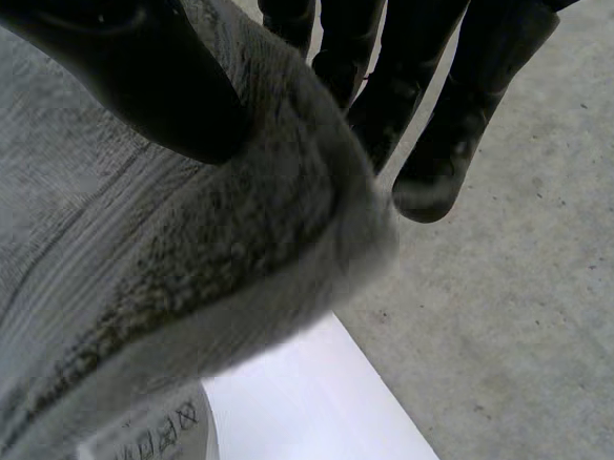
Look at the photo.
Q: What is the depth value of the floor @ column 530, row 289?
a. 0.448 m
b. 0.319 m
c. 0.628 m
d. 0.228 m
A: c
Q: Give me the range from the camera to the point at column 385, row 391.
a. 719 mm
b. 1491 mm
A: a
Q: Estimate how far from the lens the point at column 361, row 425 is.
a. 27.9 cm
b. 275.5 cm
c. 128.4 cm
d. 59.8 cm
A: d
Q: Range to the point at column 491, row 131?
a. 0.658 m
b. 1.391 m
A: a
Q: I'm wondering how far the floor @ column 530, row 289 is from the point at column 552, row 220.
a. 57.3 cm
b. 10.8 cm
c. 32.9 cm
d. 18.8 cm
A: b
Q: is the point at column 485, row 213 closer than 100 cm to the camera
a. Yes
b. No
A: a
